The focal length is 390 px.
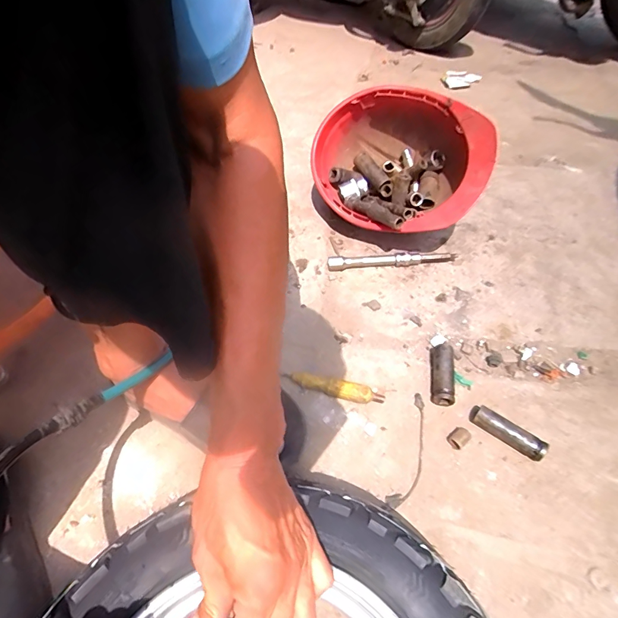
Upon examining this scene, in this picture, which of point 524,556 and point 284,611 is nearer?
point 284,611

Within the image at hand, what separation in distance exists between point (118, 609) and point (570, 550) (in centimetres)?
41.2

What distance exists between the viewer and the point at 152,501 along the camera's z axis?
1.389 feet

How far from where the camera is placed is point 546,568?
0.38m

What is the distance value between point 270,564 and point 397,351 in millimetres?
344

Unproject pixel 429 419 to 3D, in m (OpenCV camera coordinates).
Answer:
(0.147, 0.135, 0.481)

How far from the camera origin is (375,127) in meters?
0.73

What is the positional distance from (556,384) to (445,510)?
23.0 centimetres

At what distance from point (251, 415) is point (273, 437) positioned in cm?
2.9

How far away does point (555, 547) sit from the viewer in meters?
0.39

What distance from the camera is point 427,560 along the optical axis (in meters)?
0.32

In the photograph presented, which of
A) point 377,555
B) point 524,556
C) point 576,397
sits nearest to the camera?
point 377,555

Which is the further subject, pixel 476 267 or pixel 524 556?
pixel 476 267

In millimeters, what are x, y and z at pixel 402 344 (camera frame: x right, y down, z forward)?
(131, 50, 550)

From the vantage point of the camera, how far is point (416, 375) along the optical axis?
522 mm

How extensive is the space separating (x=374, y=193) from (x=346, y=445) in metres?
0.45

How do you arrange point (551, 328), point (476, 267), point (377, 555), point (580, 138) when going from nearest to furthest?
point (377, 555) → point (551, 328) → point (476, 267) → point (580, 138)

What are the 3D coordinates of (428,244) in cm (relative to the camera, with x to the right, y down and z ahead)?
(20.6, -11.1, 67.6)

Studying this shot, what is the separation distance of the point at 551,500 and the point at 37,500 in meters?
0.55

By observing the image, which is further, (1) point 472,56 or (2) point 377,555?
(1) point 472,56

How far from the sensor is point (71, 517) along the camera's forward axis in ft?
1.35

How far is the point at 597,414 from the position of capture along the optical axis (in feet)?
1.57

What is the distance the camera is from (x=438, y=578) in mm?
316
